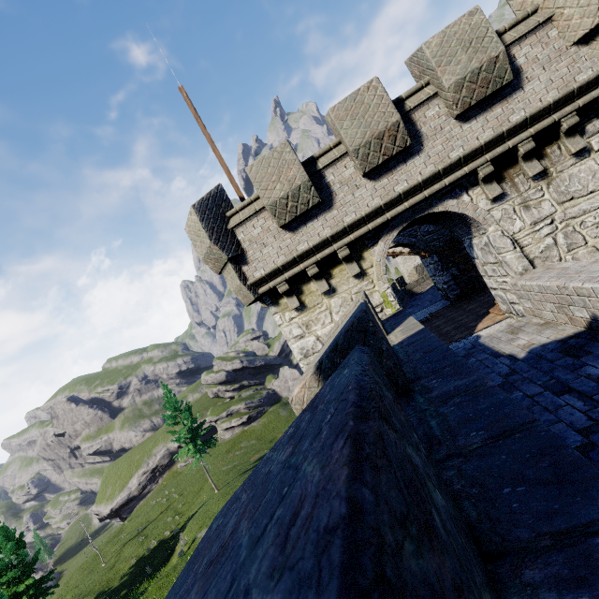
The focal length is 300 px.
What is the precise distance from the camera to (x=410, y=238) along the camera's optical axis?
51.3 ft

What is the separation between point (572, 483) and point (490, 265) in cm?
874

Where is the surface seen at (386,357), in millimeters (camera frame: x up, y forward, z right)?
(-589, 3066, 886)

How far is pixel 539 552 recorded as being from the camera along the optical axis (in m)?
1.16

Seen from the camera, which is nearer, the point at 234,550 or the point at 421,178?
the point at 234,550

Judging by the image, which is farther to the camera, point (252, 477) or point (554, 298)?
point (554, 298)

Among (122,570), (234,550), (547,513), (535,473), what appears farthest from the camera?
(122,570)

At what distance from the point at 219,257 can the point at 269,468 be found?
8.03m

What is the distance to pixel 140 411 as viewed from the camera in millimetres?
78562

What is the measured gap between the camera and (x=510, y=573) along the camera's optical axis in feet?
3.77

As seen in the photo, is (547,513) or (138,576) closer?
(547,513)

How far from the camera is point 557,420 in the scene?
4.05 metres

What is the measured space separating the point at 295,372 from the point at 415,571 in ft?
236

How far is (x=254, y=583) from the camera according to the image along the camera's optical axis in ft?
1.69

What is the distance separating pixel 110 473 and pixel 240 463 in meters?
38.1

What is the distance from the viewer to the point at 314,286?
29.1 ft

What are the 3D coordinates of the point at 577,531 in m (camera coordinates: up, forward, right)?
(-0.90, 1.17, 1.08)

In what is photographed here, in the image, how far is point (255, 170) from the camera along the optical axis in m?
7.98

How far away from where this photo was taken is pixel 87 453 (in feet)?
247

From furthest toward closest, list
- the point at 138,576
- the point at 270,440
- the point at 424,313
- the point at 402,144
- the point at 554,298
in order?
1. the point at 270,440
2. the point at 138,576
3. the point at 424,313
4. the point at 402,144
5. the point at 554,298

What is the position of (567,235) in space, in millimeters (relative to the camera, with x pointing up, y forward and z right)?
(1597, 7461, 6680)

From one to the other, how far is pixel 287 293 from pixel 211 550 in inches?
311

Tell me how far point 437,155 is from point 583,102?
324 cm
